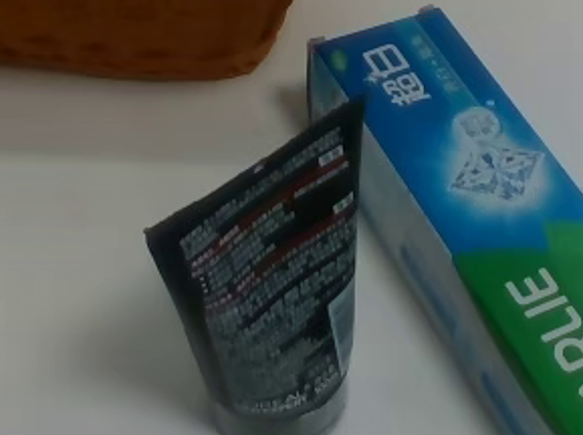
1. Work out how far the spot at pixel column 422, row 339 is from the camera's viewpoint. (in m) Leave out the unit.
0.442
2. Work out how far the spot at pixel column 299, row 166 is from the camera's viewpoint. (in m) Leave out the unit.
0.332
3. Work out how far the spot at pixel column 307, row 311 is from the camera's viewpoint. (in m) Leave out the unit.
0.366
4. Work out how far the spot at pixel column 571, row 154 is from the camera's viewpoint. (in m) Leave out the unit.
0.500
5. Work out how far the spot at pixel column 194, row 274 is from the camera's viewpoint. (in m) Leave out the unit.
0.329
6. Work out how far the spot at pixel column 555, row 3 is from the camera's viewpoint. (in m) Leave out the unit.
0.558
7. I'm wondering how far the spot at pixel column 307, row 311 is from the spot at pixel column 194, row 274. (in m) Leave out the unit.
0.050
